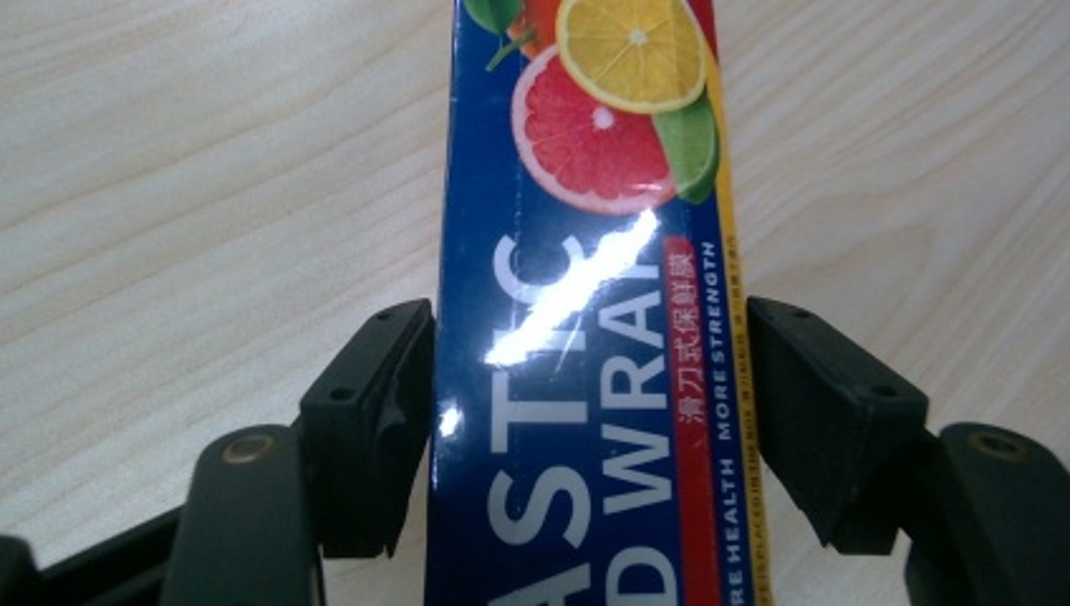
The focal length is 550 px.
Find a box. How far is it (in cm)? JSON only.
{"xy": [596, 503], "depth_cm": 7.4}
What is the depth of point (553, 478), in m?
0.07
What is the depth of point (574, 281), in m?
0.08
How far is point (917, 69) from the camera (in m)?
0.18
